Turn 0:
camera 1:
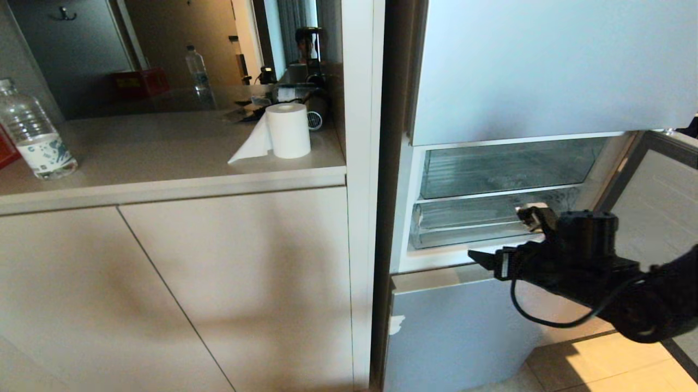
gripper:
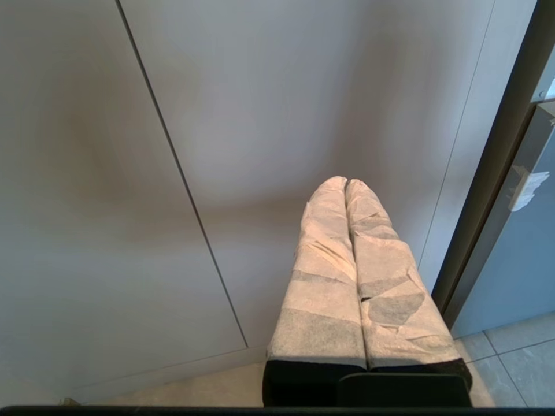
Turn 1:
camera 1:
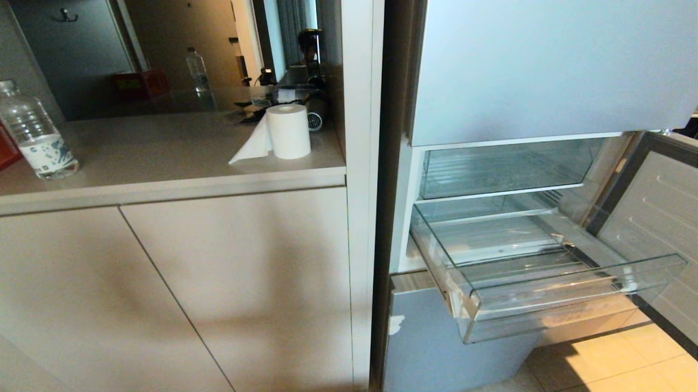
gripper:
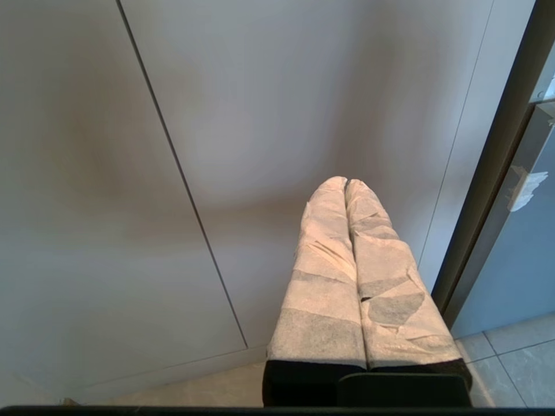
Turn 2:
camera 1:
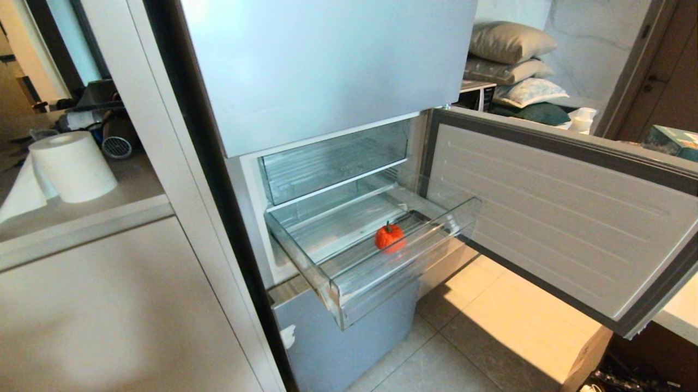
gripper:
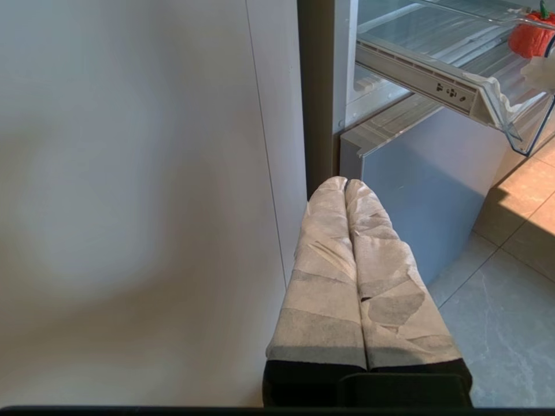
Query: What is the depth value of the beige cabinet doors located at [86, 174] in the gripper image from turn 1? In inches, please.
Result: 21
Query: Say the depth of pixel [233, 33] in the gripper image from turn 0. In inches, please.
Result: 17
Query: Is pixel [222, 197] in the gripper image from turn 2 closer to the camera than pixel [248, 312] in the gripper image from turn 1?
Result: yep
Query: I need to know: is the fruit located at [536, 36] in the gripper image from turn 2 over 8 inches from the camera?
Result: yep
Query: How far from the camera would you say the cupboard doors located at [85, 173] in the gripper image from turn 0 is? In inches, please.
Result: 21
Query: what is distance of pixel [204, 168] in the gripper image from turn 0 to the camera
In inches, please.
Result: 22
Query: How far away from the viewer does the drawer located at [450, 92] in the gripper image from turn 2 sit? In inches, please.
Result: 18
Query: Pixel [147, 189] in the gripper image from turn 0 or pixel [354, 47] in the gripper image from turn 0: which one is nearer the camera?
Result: pixel [354, 47] in the gripper image from turn 0
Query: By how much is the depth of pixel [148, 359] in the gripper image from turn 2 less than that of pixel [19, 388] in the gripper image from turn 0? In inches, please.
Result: 13
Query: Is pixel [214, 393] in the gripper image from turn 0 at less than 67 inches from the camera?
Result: yep
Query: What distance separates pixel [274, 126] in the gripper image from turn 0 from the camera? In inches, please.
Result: 21
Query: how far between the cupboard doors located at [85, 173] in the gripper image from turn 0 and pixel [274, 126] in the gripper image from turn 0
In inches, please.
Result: 10
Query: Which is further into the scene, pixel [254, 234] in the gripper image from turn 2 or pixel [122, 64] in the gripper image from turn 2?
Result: pixel [254, 234] in the gripper image from turn 2
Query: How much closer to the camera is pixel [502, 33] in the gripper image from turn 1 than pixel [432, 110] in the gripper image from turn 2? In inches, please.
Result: 3
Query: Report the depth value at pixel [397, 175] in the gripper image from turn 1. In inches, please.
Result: 26
